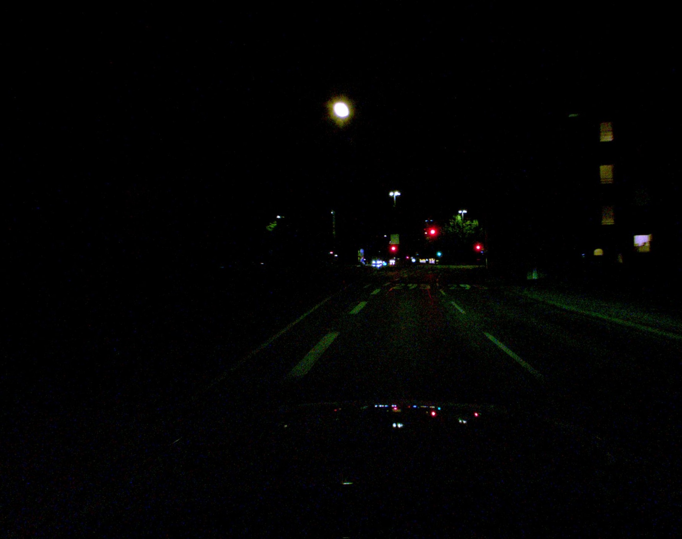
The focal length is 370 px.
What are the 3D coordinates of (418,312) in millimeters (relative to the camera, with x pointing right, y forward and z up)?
(2233, 10570, -1242)

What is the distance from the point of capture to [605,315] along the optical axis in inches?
337

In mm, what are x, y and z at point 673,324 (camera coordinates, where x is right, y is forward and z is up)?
(6816, 6965, -1125)

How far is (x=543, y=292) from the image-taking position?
14579mm

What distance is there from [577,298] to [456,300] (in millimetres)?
4149

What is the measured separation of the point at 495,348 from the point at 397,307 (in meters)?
5.95

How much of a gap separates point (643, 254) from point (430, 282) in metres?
14.1

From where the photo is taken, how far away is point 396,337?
23.9 feet

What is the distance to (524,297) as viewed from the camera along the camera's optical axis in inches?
551

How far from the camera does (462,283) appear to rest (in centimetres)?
2375

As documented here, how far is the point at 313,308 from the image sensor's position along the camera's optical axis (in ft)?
38.9

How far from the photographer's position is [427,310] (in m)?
11.2

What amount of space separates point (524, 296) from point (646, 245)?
50.4 ft

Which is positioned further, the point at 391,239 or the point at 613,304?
the point at 391,239

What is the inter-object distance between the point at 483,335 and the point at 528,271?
65.5 ft

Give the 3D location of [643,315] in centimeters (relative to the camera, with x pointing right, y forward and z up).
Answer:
(720, 816, -109)

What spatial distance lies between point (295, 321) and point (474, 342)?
4558 millimetres

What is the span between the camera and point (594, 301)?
440 inches

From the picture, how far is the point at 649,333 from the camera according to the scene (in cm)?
686
